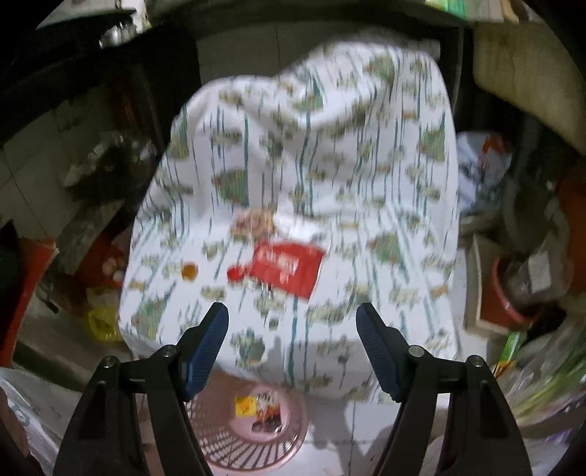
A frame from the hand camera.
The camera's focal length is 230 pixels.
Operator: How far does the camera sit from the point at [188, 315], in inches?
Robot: The depth is 11.7 inches.
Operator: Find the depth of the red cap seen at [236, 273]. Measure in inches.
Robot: I'd estimate 13.6 inches.
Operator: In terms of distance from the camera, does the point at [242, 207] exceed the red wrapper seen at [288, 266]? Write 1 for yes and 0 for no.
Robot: 1
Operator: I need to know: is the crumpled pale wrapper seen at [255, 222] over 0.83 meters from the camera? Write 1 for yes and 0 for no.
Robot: 0
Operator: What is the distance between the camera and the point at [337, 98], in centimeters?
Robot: Somewhere near 30.3 centimeters.
